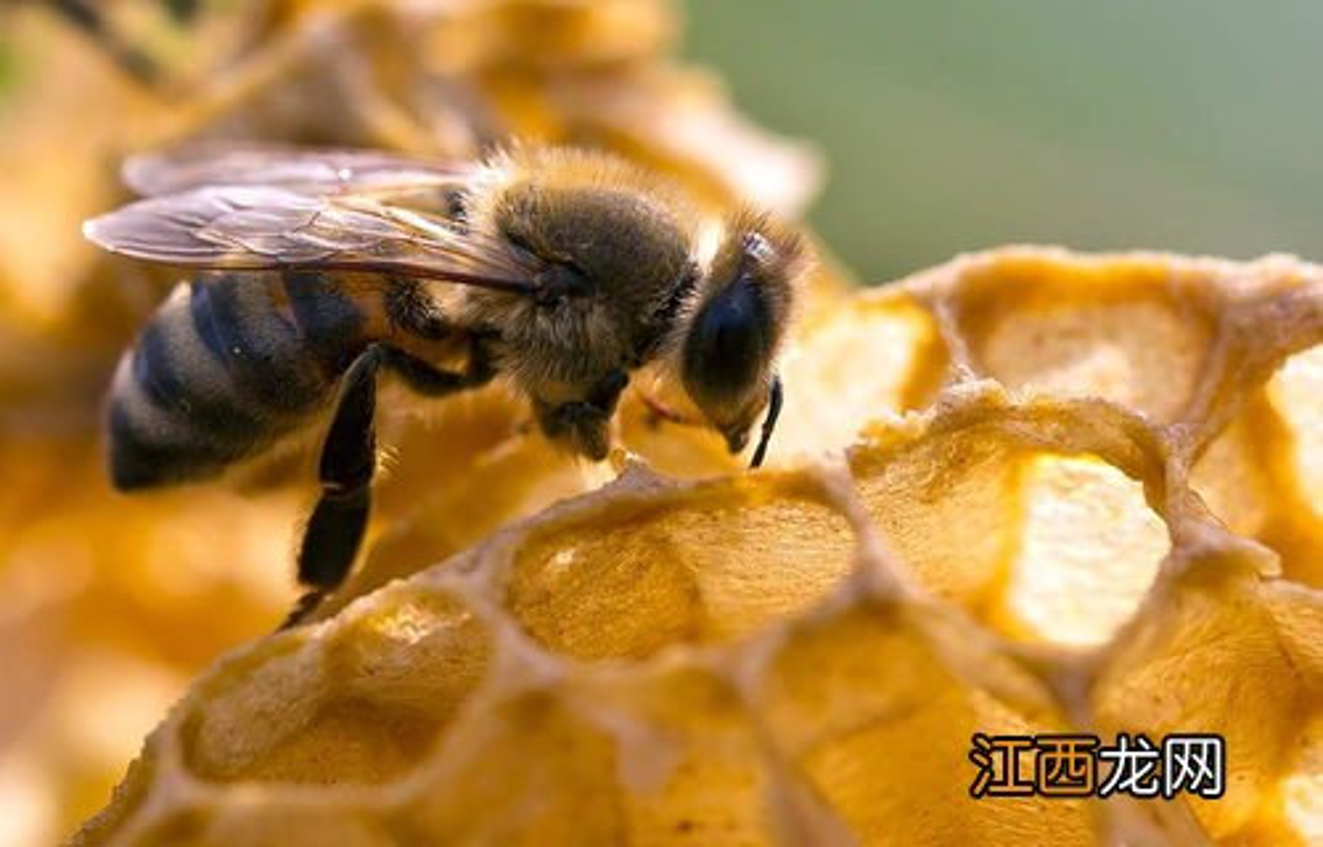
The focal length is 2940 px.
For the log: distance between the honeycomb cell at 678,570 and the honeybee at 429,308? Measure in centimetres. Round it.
A straight line from the honeycomb cell at 678,570 to the honeybee at 429,308 would be 1 cm long.
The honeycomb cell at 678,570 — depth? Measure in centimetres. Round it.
Looking through the camera, the honeycomb cell at 678,570 is about 5 cm away.
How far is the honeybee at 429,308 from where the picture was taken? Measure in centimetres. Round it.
Seen from the camera, the honeybee at 429,308 lies at a depth of 5 cm.
